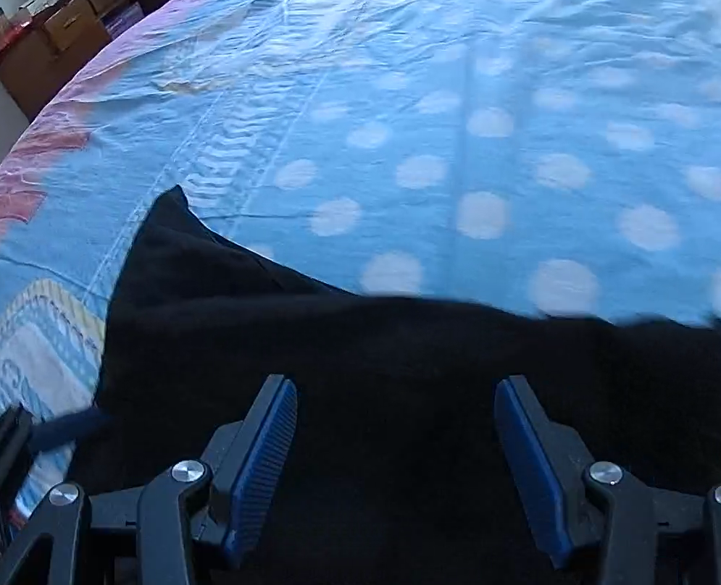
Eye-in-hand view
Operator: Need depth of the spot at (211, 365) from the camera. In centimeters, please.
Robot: 18.4 cm.
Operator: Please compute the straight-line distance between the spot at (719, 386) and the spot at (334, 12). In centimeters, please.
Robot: 52.0 cm.
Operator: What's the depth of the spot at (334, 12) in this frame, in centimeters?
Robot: 45.1 cm.
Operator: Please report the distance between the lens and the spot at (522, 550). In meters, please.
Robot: 0.126 m.
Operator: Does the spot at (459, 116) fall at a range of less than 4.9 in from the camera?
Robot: No.
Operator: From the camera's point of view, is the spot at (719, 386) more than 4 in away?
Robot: Yes.
